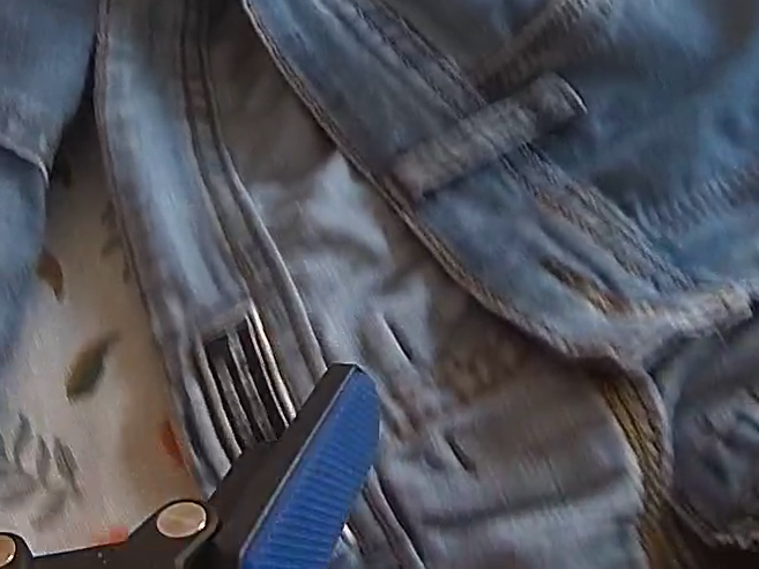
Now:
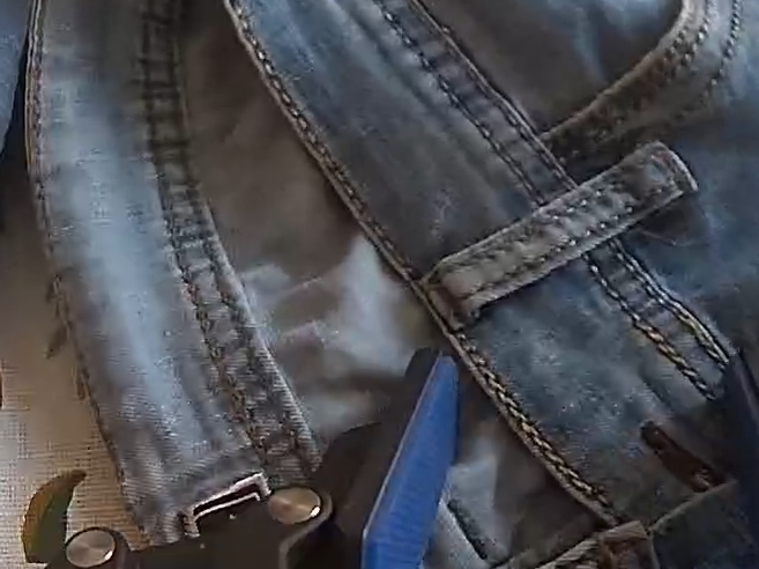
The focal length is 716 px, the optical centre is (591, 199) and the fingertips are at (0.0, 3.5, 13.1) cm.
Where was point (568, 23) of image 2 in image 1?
[488, 7]
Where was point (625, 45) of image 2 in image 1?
[528, 17]
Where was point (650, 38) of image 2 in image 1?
[546, 8]
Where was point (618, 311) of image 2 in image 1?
[523, 188]
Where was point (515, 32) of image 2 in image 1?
[450, 16]
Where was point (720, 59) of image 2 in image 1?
[598, 17]
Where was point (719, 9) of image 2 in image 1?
out of view
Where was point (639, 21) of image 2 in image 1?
[539, 0]
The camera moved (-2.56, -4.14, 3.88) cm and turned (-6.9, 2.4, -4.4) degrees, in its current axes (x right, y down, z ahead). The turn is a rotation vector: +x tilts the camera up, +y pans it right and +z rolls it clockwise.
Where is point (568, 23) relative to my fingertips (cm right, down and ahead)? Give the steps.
Same point in image 1: (488, 7)
Lens distortion: small
With the camera's turn undone = (488, 7) rotated by (6.9, -2.4, 4.4) degrees = (471, -100)
Parallax in y = -100 - 23 = -123 px
Pixels from centre = -100 - 199 = -299 px
Depth = (focal length * move down - pixels from centre * move ahead) / parallax = (716 * (-4.14) - (-299) * 3.88) / (-123) = (-2964.24 - (-1160.12)) / (-123) = -1804.12 / (-123) = 14.7 cm
Right of the camera = (x - centre x) * depth / focal length = (568 - 591) * 14.7 / 716 = -0.5 cm
Down from the camera = (y - centre y) * depth / focal length = (23 - 199) * 14.7 / 716 = -3.6 cm
From the fingertips = (right, down, depth) - fingertips = (-0.5, -3.6, 14.7) - (0.0, 3.5, 13.1) = (-0.5, -7.1, 1.6) cm
Is that point where the fingertips would close? no
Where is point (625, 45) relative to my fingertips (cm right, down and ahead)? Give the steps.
Same point in image 1: (528, 17)
Lens distortion: small
With the camera's turn undone = (528, 17) rotated by (6.9, -2.4, 4.4) degrees = (513, -85)
Parallax in y = -85 - 45 = -130 px
Pixels from centre = -85 - 199 = -284 px
Depth = (focal length * move down - pixels from centre * move ahead) / parallax = (716 * (-4.14) - (-284) * 3.88) / (-130) = (-2964.24 - (-1101.92)) / (-130) = -1862.32 / (-130) = 14.3 cm
Right of the camera = (x - centre x) * depth / focal length = (625 - 591) * 14.3 / 716 = 0.7 cm
Down from the camera = (y - centre y) * depth / focal length = (45 - 199) * 14.3 / 716 = -3.1 cm
From the fingertips = (right, down, depth) - fingertips = (0.7, -3.1, 14.3) - (0.0, 3.5, 13.1) = (0.7, -6.6, 1.2) cm
Is that point where the fingertips would close? no
